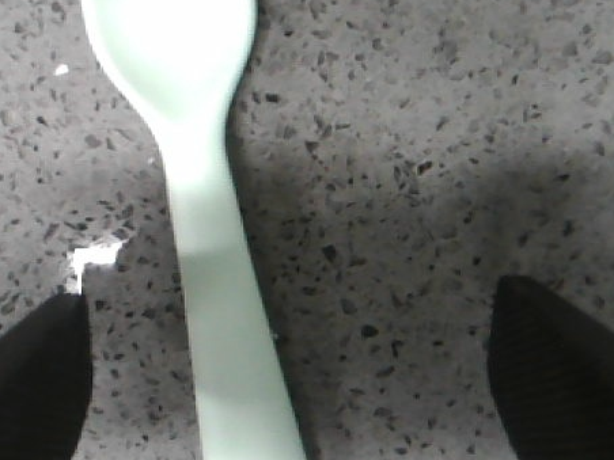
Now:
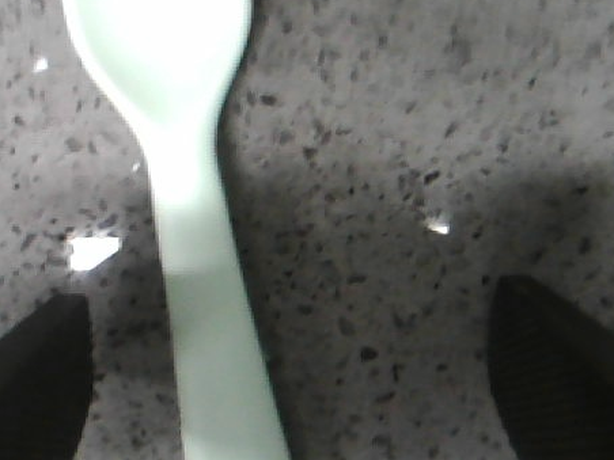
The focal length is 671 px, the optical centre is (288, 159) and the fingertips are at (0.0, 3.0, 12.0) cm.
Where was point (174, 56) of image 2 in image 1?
[186, 58]
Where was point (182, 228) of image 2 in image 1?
[195, 215]
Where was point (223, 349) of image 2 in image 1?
[234, 329]
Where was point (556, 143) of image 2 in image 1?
[538, 134]
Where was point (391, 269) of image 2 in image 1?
[389, 252]
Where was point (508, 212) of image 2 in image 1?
[496, 198]
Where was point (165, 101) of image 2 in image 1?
[177, 100]
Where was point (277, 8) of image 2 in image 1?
[279, 15]
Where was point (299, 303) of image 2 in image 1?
[304, 285]
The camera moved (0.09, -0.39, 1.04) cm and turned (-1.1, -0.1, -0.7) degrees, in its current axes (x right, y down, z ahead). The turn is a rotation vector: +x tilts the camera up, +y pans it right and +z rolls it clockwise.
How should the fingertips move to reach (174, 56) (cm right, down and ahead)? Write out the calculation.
In image 1: (186, 58)
Lens distortion: small
Corrected for the turn = (186, 58) rotated by (1.1, 0.1, 0.7) degrees = (188, 44)
Shift in x = 188 - 174 = 14 px
Pixels from centre = 188 - 288 = -100 px
Depth = (focal length * move right - pixels from centre * move ahead) / shift = (671 * 0.09 - (-100) * 1.04) / 14 = (60.39 - (-104)) / 14 = 164.39 / 14 = 11.7 cm
Right of the camera = (x - centre x) * depth / focal length = (174 - 288) * 11.7 / 671 = -2.0 cm
Down from the camera = (y - centre y) * depth / focal length = (56 - 159) * 11.7 / 671 = -1.8 cm
From the fingertips = (right, down, depth) - fingertips = (-2.0, -1.8, 11.7) - (0.0, 3.0, 12.0) = (-2.0, -4.8, -0.3) cm
Would closing now pinch that exact spot? no
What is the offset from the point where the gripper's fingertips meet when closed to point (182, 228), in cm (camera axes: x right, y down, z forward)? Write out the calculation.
In image 1: (195, 215)
Lens distortion: small
Corrected for the turn = (195, 215) rotated by (1.1, 0.1, 0.7) degrees = (196, 201)
Shift in y = 201 - 228 = -27 px
Pixels from centre = 201 - 159 = 42 px
Depth = (focal length * move down - pixels from centre * move ahead) / shift = (671 * (-0.39) - 42 * 1.04) / (-27) = (-261.69 - 43.68) / (-27) = -305.37 / (-27) = 11.3 cm
Right of the camera = (x - centre x) * depth / focal length = (182 - 288) * 11.3 / 671 = -1.8 cm
Down from the camera = (y - centre y) * depth / focal length = (228 - 159) * 11.3 / 671 = 1.2 cm
From the fingertips = (right, down, depth) - fingertips = (-1.8, 1.2, 11.3) - (0.0, 3.0, 12.0) = (-1.8, -1.8, -0.7) cm
Would closing now pinch that exact spot? no
